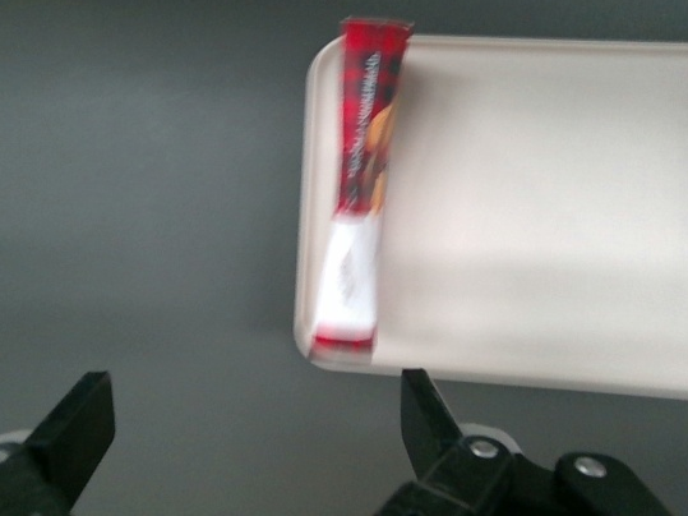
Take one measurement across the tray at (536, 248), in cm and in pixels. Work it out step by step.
True size: about 27.5 cm
Edges: (504, 382), (532, 39)
Size in pixels = sqrt((532 - 504)^2 + (382 - 39)^2) = 344 px
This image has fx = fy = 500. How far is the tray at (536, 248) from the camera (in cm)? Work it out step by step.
Distance = focal length * true size / size in pixels = 500 * 27.5 / 344 = 40.0 cm
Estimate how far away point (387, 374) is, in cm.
41.7
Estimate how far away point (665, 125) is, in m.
0.378
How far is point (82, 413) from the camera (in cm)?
12.6
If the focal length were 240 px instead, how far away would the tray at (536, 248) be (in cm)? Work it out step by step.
Distance = focal length * true size / size in pixels = 240 * 27.5 / 344 = 19.2 cm
